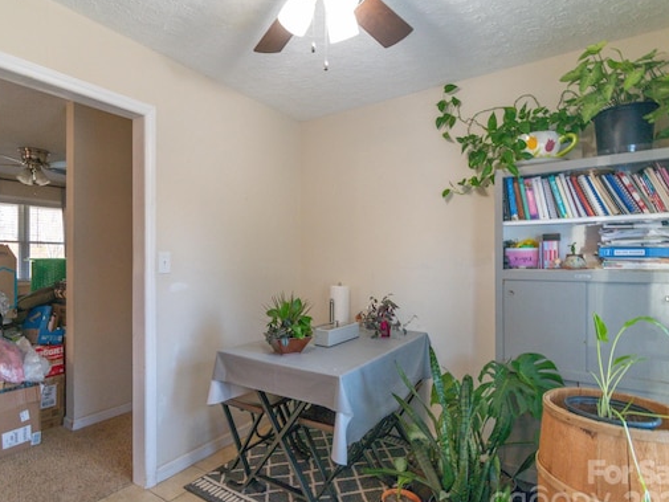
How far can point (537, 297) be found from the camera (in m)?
2.00

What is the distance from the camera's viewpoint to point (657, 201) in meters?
1.81

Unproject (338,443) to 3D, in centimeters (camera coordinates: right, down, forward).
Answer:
(1, 77, 150)

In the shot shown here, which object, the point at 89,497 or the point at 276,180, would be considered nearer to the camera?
the point at 89,497

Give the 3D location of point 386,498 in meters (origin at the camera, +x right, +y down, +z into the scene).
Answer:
(0.22, 1.10, 1.67)

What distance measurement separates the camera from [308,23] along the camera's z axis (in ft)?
4.64

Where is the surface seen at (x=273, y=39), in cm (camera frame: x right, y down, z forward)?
(-27, -91, 159)

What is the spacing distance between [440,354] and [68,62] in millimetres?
2624

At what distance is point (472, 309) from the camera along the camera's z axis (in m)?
2.45

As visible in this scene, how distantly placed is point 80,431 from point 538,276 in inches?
124

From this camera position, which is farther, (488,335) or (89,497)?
(488,335)

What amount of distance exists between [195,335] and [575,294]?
2079 mm

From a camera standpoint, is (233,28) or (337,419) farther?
(233,28)

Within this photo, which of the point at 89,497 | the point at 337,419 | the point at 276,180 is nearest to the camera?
the point at 337,419

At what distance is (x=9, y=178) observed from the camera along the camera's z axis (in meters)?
4.67

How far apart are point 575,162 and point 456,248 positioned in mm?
801

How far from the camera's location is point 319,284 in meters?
3.07

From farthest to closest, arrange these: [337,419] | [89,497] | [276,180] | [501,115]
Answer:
1. [276,180]
2. [501,115]
3. [89,497]
4. [337,419]

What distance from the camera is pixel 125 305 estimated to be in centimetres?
292

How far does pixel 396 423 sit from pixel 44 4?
9.10 feet

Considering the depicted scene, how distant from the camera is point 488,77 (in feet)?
7.97

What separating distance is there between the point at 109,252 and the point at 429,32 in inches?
105

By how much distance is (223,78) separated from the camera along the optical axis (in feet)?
7.73
